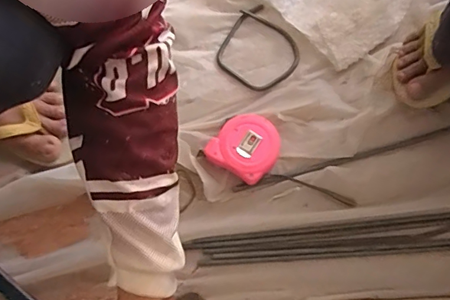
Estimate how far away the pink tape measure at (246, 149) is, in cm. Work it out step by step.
Edge pixels: (220, 129), (275, 163)
Physical span ≈ 8.8 cm
Span in pixels = √((275 − 220)² + (163 − 129)²) = 65 px
Focal length ≈ 440 px
Distance from the camera = focal length × physical span ÷ span in pixels = 440 × 8.8 ÷ 65 = 59.6 cm
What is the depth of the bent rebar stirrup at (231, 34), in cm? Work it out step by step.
Edge pixels: (233, 23), (288, 78)
Physical span ≈ 11.4 cm
Span in pixels = √((288 − 233)² + (78 − 23)²) = 78 px
Distance from the camera = focal length × physical span ÷ span in pixels = 440 × 11.4 ÷ 78 = 64.3 cm
